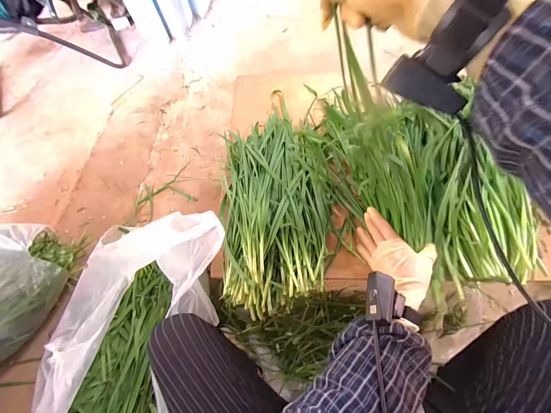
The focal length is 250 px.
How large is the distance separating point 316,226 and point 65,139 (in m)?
1.32

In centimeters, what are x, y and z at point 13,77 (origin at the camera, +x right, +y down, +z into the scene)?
(-162.7, -80.2, 155.3)

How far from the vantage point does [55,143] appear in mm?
1181

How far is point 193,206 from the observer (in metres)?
1.03

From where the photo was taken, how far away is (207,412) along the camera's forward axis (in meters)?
0.36

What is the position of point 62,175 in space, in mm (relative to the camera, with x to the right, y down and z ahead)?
(-920, -133, 1078)

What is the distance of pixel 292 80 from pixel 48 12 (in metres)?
1.24

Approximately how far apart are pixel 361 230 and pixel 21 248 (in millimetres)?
922

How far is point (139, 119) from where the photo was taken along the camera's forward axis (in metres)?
1.21

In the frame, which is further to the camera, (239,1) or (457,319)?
(239,1)

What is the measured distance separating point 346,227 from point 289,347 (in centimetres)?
40.7

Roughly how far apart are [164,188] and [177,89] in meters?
0.60

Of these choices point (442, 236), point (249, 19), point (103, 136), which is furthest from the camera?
point (249, 19)

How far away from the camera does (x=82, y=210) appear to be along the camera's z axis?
0.99m

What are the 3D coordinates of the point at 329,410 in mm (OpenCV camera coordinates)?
(58, 218, 266)

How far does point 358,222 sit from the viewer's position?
0.52m

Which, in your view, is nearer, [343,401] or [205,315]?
[343,401]

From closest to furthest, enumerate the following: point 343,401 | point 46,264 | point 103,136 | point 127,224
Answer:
point 343,401 < point 46,264 < point 127,224 < point 103,136

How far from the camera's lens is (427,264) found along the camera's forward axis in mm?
401

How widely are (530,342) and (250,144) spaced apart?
604mm

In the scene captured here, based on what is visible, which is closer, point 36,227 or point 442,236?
point 442,236

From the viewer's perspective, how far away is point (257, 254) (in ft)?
1.40

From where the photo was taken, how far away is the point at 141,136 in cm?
117.4
